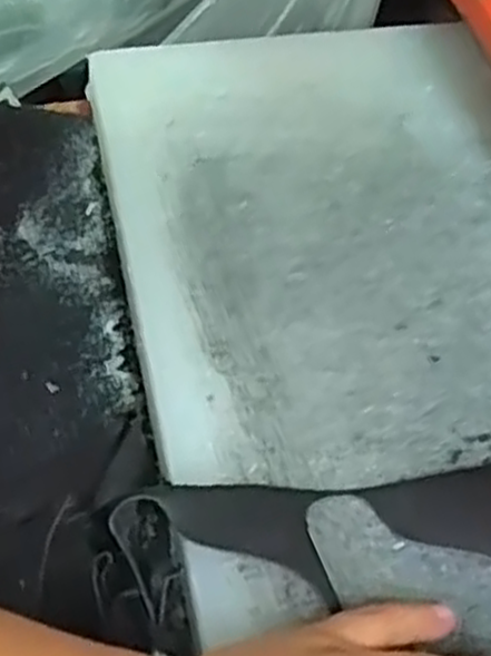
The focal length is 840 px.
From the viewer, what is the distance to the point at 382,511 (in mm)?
386

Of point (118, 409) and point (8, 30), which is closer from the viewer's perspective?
point (118, 409)

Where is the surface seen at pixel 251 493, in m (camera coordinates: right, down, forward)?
(0.002, 0.072, 0.382)

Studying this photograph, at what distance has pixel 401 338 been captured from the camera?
0.431 meters

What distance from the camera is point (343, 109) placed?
19.44 inches

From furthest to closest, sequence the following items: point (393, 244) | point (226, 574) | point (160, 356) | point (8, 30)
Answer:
point (8, 30) > point (393, 244) > point (160, 356) > point (226, 574)

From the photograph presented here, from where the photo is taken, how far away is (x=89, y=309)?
0.454 meters

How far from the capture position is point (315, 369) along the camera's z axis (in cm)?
41.5

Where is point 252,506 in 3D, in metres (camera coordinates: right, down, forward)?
(0.003, 0.076, 0.380)

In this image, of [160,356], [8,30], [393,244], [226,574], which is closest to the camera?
[226,574]

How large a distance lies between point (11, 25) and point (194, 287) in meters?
0.373

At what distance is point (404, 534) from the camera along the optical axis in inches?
15.08

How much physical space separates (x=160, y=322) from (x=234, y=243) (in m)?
0.061

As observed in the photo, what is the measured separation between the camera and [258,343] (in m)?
0.415

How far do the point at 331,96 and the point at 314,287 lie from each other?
0.136 metres

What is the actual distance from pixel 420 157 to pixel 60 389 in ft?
0.790

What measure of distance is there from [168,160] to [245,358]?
0.122 metres

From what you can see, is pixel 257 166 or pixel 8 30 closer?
pixel 257 166

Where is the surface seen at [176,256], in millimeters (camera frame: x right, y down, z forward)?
(-36, -37, 432)

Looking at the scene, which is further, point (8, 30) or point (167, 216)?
point (8, 30)

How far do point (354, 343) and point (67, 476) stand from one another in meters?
0.153

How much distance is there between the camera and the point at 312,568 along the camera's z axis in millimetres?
376

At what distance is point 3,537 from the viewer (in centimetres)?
38.3
